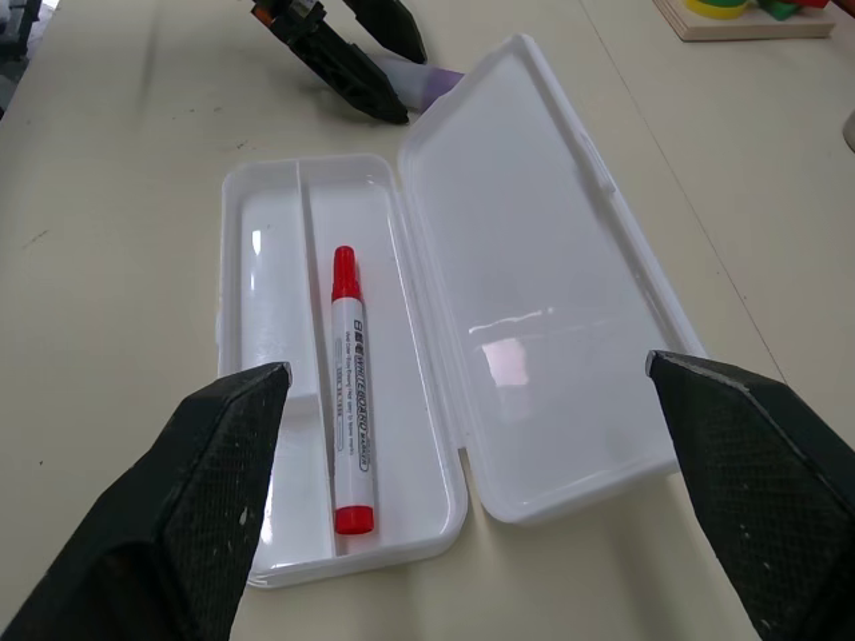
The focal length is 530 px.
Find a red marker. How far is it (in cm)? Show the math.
Position in the image: (349, 387)
Endpoints: (334, 390), (367, 390)
Apparent size = 367 - 334 = 33 px
Physical size: about 1.4 cm
Distance = focal length * physical size / apparent size = 530 * 1.4 / 33 = 22.5 cm
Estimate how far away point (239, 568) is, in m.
0.07
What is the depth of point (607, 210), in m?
0.18
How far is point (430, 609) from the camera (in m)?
0.19
